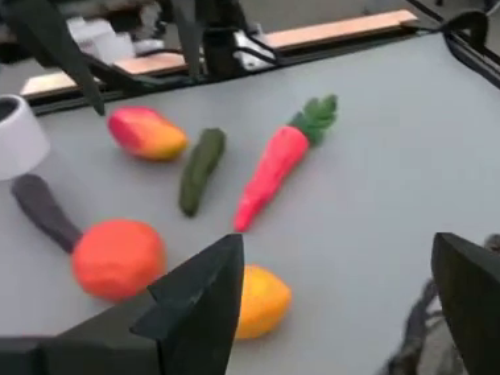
If this image had been mistakenly mirrored left-to-right, on which side of the red-and-yellow fruit at pixel <149, 135> would the carrot appear, left or right?
[a] right [b] left
Answer: b
Scanning the image column by column from right to left, which do you reach first, the red-and-yellow fruit at pixel <149, 135> or the carrot?
[a] the carrot [b] the red-and-yellow fruit
Answer: a
